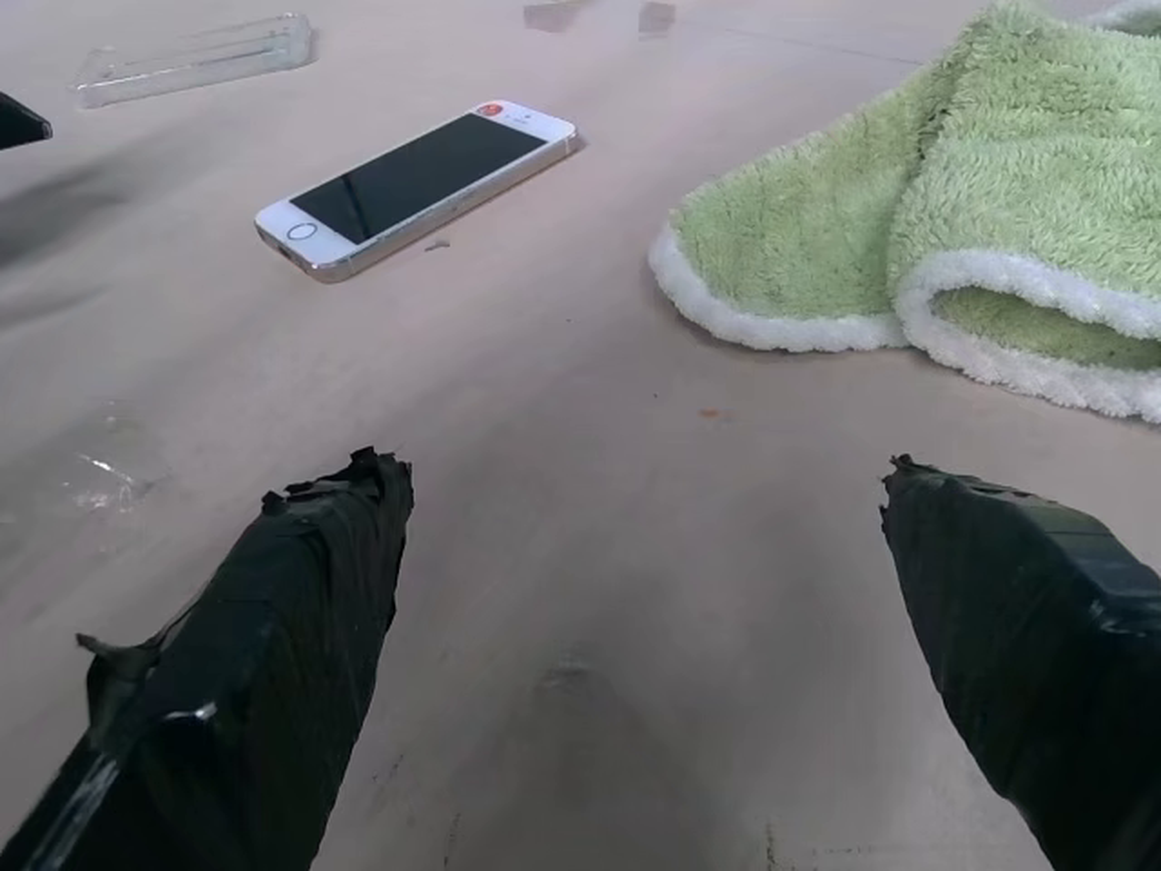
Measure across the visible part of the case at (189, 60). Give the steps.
Actual span ≈ 13.5 cm
Endpoints: (75, 83), (314, 36)
Span in the image = √((314 − 75)² + (83 − 36)²) = 244 px
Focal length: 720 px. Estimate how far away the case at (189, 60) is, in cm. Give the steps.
Distance = focal length × actual span / span in the image = 720 × 13.5 / 244 = 39.8 cm
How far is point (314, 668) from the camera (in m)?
0.069
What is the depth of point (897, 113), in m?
0.209
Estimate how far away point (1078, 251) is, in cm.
15.8
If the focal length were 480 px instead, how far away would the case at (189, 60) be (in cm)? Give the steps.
Distance = focal length × actual span / span in the image = 480 × 13.5 / 244 = 26.6 cm
